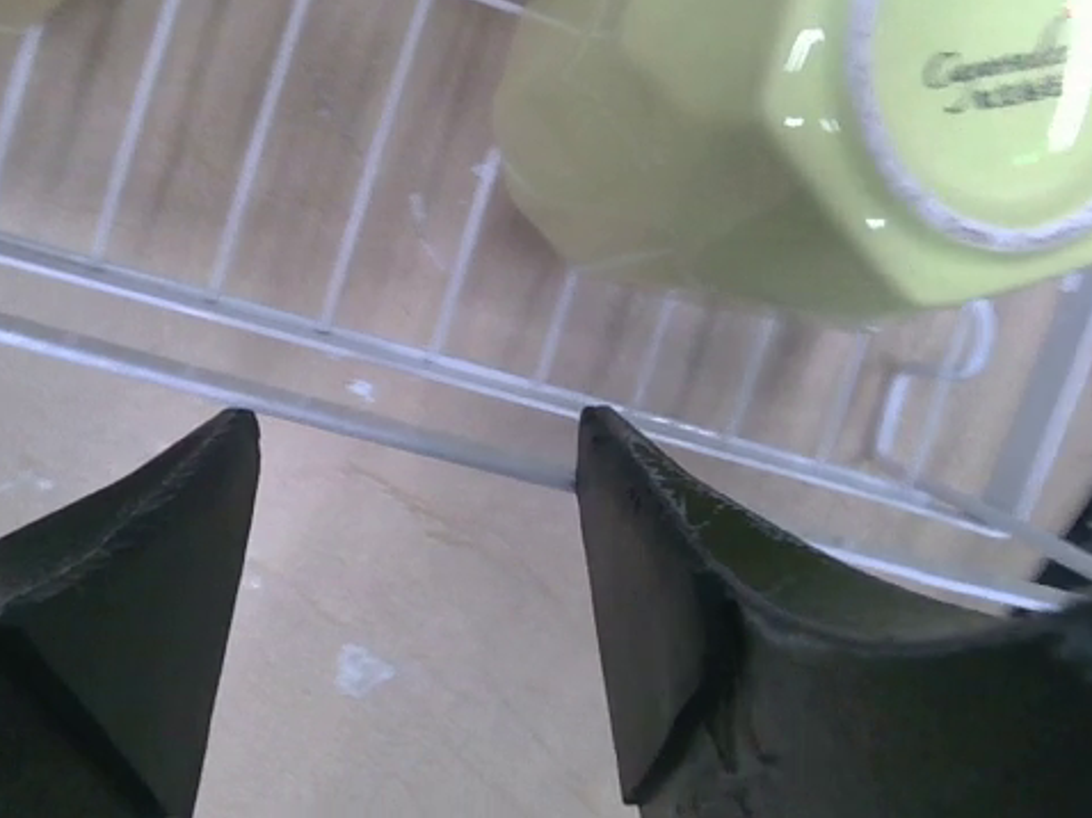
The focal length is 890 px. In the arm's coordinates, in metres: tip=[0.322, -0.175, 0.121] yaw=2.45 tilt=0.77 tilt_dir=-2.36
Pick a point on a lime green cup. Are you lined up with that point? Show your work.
Lime green cup: at (862, 81)
Going straight down, the gripper lands at: (394, 345)
Offset right in the picture ≈ 0.047 m
Offset up in the picture ≈ 0.050 m
Picture right, in the arm's axes = (cos(yaw), sin(yaw)) = (cos(2.45), sin(2.45)) = (-0.770, 0.638)
Picture up, in the arm's axes = (-sin(yaw), cos(yaw)) = (-0.638, -0.770)
Move = offset right · picture right + offset up · picture up = 0.047 · (-0.770, 0.638) + 0.050 · (-0.638, -0.770) = (-0.068, -0.009) m
Goal = tip + move = (0.322, -0.175) + (-0.068, -0.009) = (0.254, -0.184) m
Length of the move = √((-0.068)² + (-0.009)²) = 0.069 m
Lined up (within 0.02 m)? 0.069 ≥ 0.02, so no
